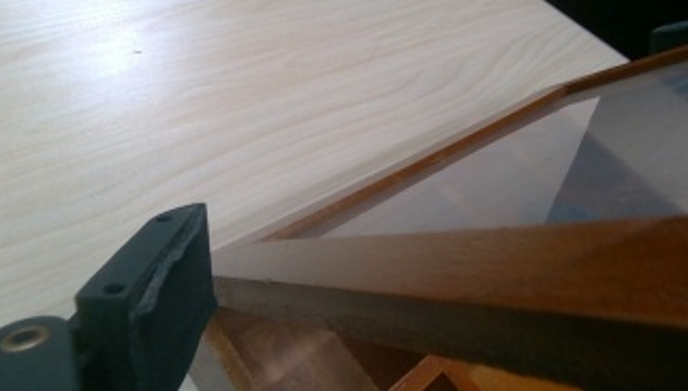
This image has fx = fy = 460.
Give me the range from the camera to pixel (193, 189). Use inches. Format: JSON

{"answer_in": 9.4}

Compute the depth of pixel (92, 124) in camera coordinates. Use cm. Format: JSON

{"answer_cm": 24.5}

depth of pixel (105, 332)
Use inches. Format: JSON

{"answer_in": 2.5}

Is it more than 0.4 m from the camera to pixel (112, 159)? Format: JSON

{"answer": false}

